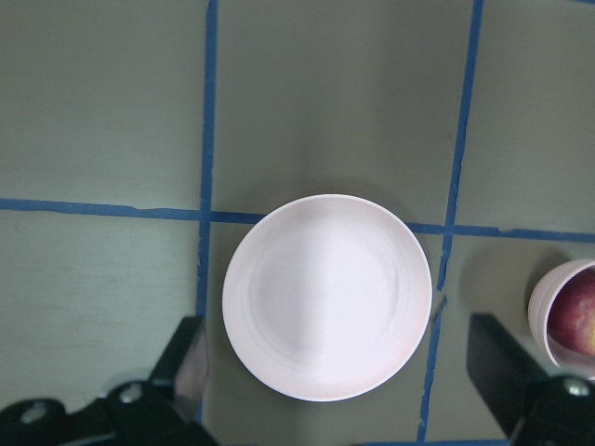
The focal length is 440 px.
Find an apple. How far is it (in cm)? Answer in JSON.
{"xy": [571, 321], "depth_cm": 41.1}
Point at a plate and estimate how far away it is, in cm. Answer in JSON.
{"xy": [327, 285], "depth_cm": 42.7}
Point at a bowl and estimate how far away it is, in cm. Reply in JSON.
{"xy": [552, 282], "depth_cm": 42.6}
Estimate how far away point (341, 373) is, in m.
0.44
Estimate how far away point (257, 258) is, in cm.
40.3
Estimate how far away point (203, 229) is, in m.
0.40
